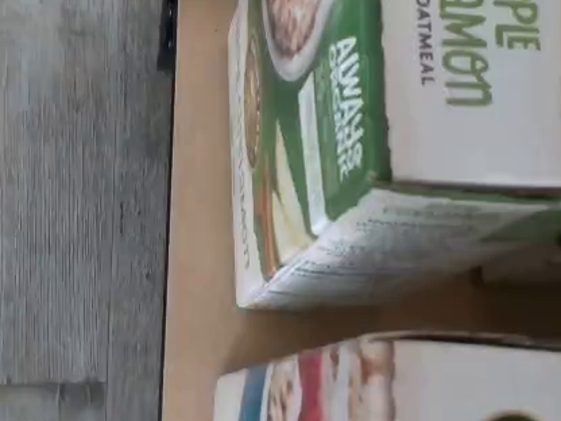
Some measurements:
Depth check: is pixel x=304, y=43 in front of pixel x=499, y=313 from the camera's point of view? Write 1 for yes and 0 for no.
1
From where this photo was taken, how far away is pixel x=300, y=284? A rough figure will do.
27cm
What's the front-to-back distance from pixel x=317, y=209 to pixel x=181, y=417, relative to the camera? A rough figure will do.
14cm
What's the depth to pixel x=358, y=155? A rough figure will do.
16cm
I need the actual distance from pixel x=65, y=42 to pixel x=317, y=209, not the on-screen one. A rough figure will do.
30cm
distance camera pixel x=65, y=42
A rough figure will do.
45cm
Estimate the true distance between pixel x=300, y=284 and pixel x=304, y=43. A rough figure will do.
10cm
